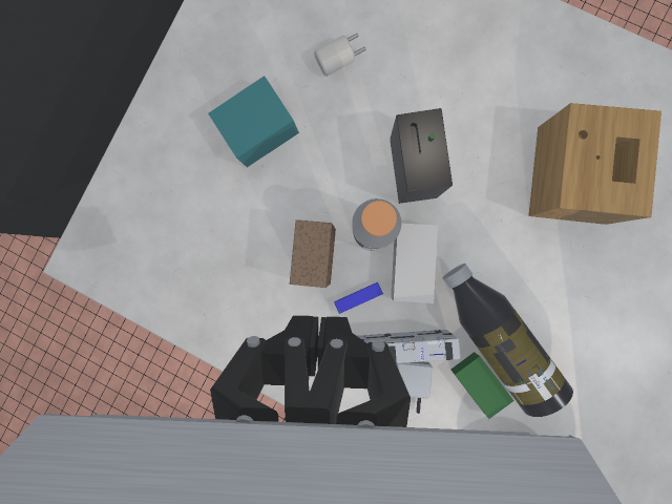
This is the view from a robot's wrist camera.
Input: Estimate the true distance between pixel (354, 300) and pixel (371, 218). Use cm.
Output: 14.2 centimeters
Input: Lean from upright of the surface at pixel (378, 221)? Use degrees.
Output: 90°
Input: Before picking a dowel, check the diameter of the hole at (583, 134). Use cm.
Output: 0.9 centimeters
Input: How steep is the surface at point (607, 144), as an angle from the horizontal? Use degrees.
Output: 0°
